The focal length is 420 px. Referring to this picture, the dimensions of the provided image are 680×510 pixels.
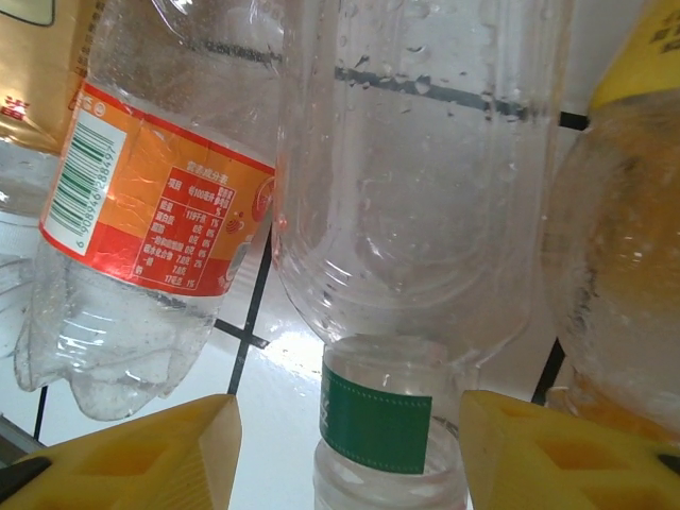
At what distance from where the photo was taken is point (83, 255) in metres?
0.103

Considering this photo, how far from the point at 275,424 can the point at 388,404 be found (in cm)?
8.2

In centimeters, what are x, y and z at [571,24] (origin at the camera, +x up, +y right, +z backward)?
(6.5, 6.4, -11.5)

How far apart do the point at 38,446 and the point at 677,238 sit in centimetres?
27.2

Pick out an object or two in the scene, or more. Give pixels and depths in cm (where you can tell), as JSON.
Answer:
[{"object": "orange-labelled neighbour", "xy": [149, 202], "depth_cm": 10.1}, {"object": "clear ribbed bottle", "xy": [414, 192]}]

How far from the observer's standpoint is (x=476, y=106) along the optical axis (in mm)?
125

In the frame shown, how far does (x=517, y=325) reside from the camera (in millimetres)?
125

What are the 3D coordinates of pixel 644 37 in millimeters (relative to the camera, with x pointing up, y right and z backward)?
(41, 56, -76)

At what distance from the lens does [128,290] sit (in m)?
0.108

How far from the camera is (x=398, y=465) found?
92 millimetres

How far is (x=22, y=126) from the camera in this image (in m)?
0.117

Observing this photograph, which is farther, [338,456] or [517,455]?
[338,456]

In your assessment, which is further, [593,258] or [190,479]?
[593,258]

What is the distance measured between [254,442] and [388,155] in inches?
4.65

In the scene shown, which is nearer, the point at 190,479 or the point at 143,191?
the point at 190,479

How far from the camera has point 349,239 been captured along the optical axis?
14.2cm

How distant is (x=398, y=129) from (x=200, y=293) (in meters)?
0.080

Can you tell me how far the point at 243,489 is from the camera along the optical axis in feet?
0.542
